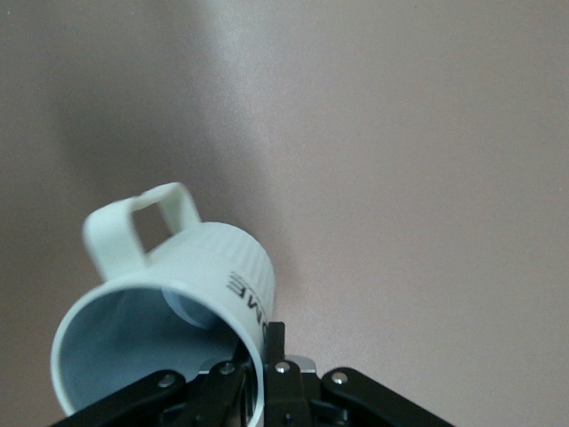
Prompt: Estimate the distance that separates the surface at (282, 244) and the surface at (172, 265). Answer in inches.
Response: approx. 4.3 inches

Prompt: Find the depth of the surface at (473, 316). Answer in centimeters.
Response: approx. 24.5 centimeters

